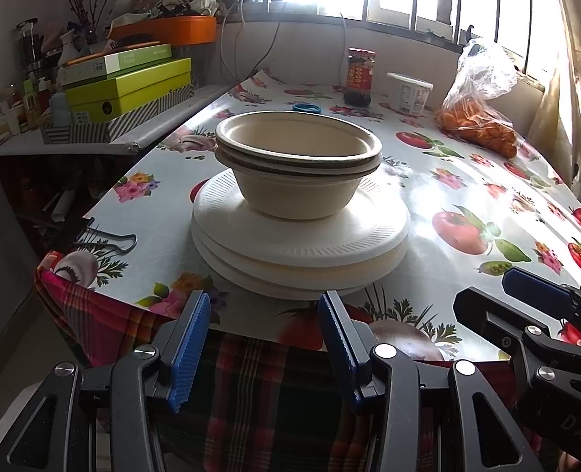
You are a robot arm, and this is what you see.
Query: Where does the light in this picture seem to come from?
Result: Daylight from the windows at the back
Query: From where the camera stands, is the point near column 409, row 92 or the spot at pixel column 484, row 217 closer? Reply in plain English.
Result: From the camera's viewpoint, the closer of the point near column 409, row 92 and the spot at pixel column 484, row 217 is the spot at pixel column 484, row 217.
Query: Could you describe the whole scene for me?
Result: A stack of pale bowls sits on a stack of plates on a table with a fruit-and-flower patterned cloth. A jar, a white container and a tied clear plastic bag stand further back near the windows. Boxes are piled on a surface to the left, and black gripper parts show along the bottom and right edges.
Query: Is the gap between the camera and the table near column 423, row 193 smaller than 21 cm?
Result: no
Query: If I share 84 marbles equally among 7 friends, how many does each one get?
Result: 12 marbles
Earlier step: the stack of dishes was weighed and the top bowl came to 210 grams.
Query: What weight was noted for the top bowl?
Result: 210 grams
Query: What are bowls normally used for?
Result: Holding and serving food
